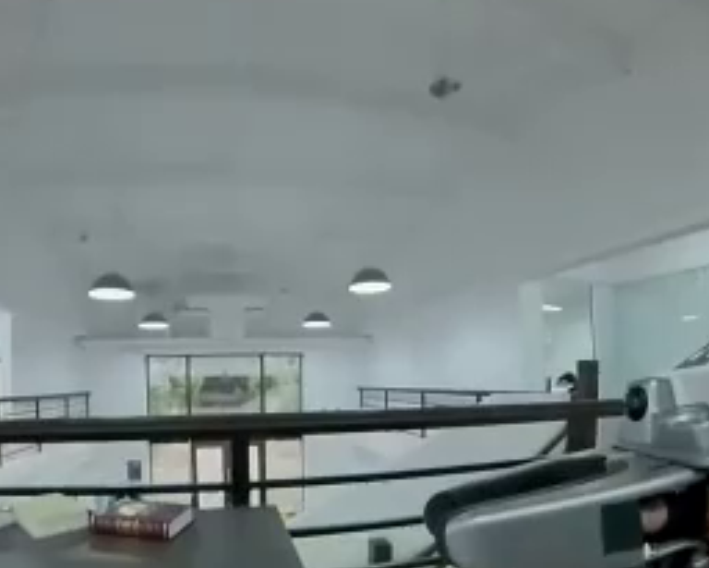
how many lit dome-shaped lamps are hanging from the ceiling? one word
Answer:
Four
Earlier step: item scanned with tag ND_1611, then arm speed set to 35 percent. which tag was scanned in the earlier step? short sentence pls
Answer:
The scanned tag was ND_1611.
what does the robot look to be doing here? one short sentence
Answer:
It seems to be working at a dark table with reading material on it, near a railing.
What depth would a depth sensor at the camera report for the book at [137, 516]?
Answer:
Close to 817 mm.
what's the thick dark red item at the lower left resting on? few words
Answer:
on the dark table
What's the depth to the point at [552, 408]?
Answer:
Looks like 1700 mm.
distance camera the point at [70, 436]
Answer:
Close to 1051 mm.
